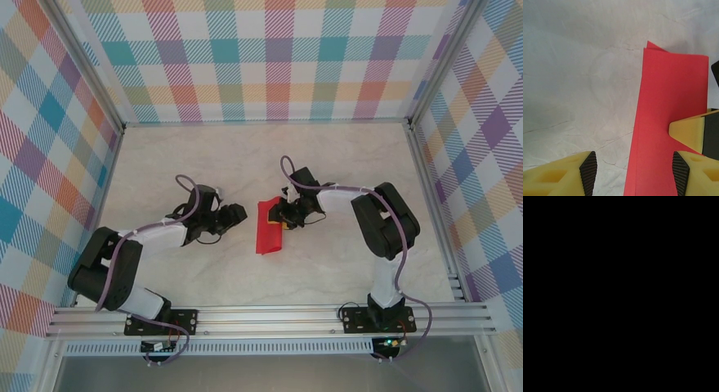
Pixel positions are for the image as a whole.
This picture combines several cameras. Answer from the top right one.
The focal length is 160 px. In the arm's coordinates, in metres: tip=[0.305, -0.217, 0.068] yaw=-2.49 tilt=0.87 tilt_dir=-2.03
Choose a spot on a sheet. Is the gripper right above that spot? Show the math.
Sheet: at (668, 94)
Going straight down, the gripper lands at: (587, 138)
Error right in the image ≈ 0.094 m
Error up in the image ≈ 0.030 m
Image right, in the arm's axes = (cos(yaw), sin(yaw)) = (cos(-2.49), sin(-2.49)) = (-0.795, -0.606)
Image up, in the arm's axes = (-sin(yaw), cos(yaw)) = (0.606, -0.795)
Move = error right * image right + error up * image up = 0.094 * (-0.795, -0.606) + 0.030 * (0.606, -0.795) = (-0.057, -0.081) m
New position = tip + move = (0.305, -0.217) + (-0.057, -0.081) = (0.248, -0.298) m
Length of the move = sqrt((-0.057)^2 + (-0.081)^2) = 0.099 m
Lined up (within 0.02 m)? 0.099 >= 0.02, so no
